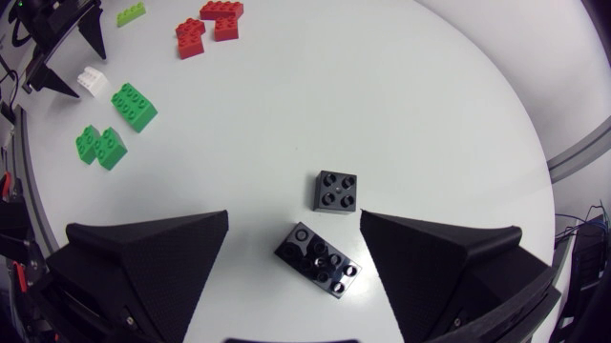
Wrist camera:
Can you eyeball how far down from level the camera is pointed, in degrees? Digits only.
69
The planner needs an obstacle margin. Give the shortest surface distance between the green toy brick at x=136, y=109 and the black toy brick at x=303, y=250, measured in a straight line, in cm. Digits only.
17.8
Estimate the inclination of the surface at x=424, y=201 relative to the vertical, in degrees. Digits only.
90
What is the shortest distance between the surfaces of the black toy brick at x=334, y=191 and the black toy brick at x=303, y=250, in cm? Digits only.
1.6
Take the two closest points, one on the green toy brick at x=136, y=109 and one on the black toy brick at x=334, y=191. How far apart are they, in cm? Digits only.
17.7
